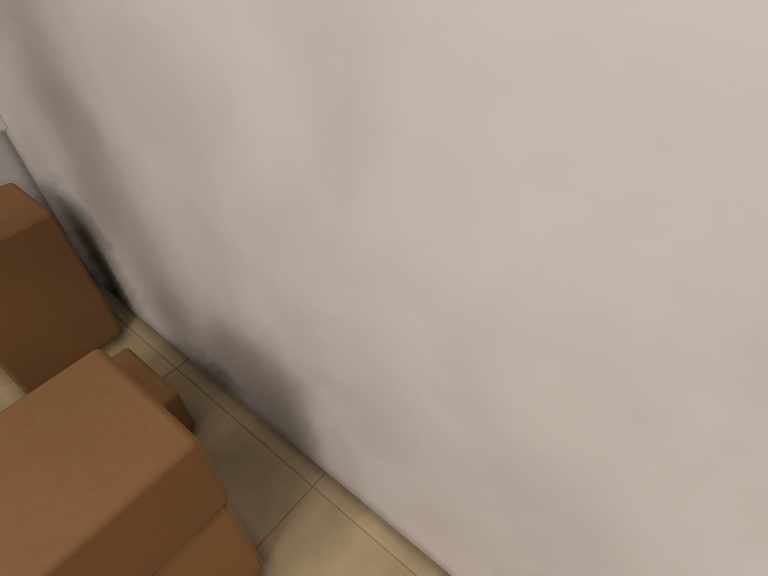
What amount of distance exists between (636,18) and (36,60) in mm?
1105

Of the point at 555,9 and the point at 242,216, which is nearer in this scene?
the point at 555,9

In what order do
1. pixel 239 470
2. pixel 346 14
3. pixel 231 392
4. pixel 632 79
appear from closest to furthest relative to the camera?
pixel 632 79, pixel 346 14, pixel 239 470, pixel 231 392

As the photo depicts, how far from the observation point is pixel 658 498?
539mm

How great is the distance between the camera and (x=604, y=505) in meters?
0.610

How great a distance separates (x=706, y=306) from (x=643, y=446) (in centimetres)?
19.5

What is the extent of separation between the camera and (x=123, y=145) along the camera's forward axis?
0.944 meters

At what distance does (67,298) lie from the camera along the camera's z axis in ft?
4.827

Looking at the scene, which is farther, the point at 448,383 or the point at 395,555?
the point at 395,555

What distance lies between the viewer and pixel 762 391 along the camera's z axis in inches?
15.36

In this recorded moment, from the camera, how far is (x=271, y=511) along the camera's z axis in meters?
1.261

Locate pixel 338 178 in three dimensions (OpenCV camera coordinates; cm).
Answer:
(-5.2, -12.5, 58.1)

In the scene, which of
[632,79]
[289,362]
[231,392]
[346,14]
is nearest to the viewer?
[632,79]

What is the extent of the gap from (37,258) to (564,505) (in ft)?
4.594

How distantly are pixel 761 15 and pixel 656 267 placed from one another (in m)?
0.176

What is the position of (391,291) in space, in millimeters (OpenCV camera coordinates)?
(10, 4, 643)

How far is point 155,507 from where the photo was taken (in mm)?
758

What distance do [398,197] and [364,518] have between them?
972 millimetres

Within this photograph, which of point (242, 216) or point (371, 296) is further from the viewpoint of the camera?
point (242, 216)

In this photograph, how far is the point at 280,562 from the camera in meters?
1.178

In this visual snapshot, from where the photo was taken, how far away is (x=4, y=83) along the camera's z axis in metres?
1.205

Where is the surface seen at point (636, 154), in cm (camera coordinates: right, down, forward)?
(17.4, -9.2, 34.9)

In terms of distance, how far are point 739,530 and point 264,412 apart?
1129 millimetres
